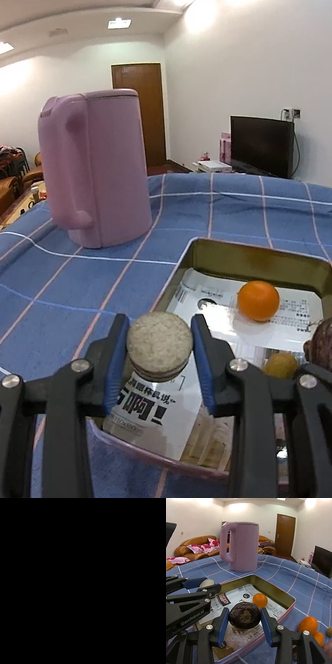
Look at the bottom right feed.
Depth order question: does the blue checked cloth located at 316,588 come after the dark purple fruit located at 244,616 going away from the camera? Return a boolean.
true
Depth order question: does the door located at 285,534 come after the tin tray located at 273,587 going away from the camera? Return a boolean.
true
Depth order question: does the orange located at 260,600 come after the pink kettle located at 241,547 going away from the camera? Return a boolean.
false
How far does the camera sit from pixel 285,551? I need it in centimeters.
394.4
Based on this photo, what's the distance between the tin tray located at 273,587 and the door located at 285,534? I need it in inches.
169.6
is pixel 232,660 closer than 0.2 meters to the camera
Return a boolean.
true
